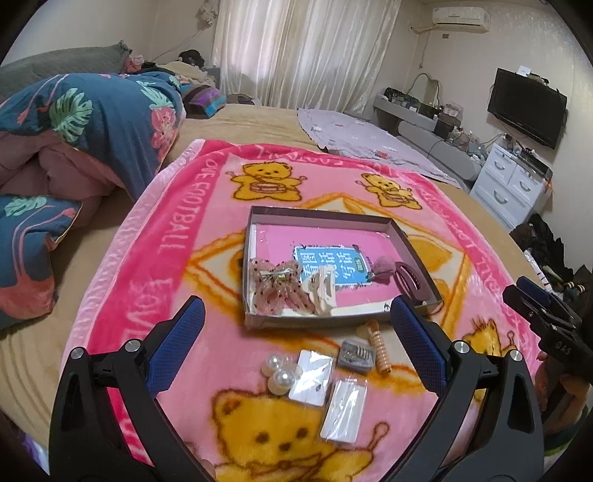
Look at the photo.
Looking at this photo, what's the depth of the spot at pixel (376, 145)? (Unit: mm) 1069 millimeters
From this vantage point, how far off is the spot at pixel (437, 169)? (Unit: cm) 101.2 centimeters
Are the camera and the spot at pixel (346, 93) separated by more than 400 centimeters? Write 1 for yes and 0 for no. 0
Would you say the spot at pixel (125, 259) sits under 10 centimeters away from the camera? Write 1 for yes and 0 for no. 0
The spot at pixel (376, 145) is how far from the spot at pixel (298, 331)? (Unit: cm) 107.6 centimeters
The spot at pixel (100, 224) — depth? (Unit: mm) 364 millimeters
